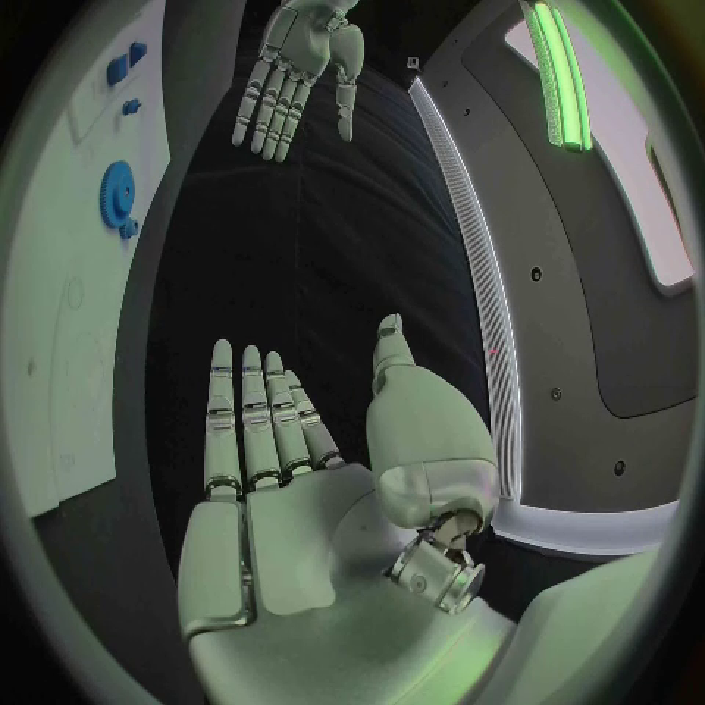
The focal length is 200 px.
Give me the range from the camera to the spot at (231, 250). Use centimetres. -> I'd say 48.3 cm.
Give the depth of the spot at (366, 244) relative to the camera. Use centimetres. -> Approximately 81.3 cm.
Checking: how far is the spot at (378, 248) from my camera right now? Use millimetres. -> The camera is 851 mm from the spot at (378, 248).
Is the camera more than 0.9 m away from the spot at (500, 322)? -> Yes.
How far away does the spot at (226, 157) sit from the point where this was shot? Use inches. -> Roughly 19.0 in.
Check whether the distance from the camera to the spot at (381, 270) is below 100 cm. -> Yes.
